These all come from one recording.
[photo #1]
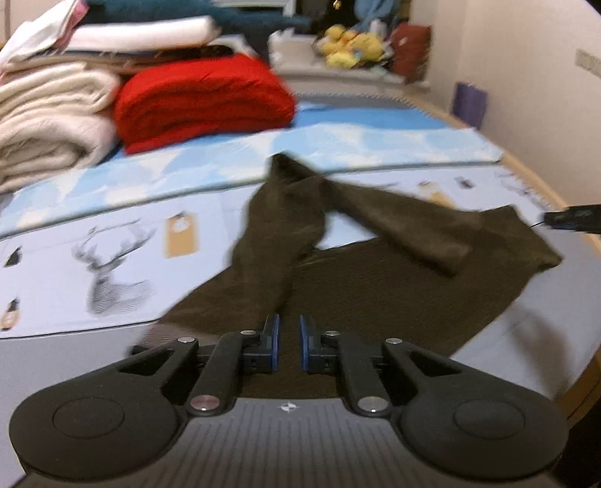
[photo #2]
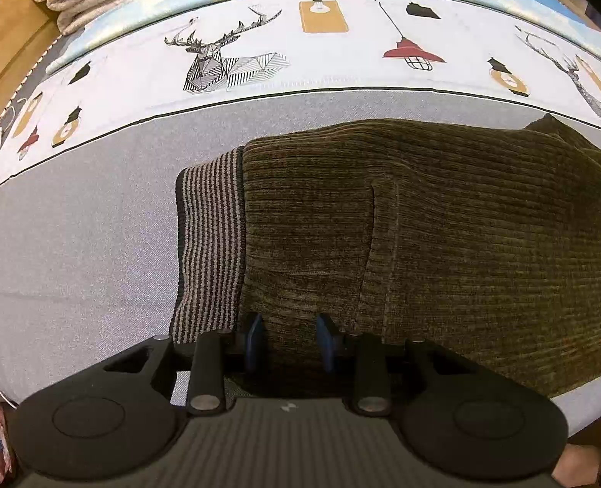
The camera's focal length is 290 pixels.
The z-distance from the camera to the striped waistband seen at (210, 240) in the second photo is 15 cm.
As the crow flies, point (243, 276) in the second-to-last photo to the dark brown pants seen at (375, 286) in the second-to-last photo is 20 cm.
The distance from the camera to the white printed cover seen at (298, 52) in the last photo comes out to 28 cm.
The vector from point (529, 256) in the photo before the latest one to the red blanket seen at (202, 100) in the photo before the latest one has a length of 96 cm.
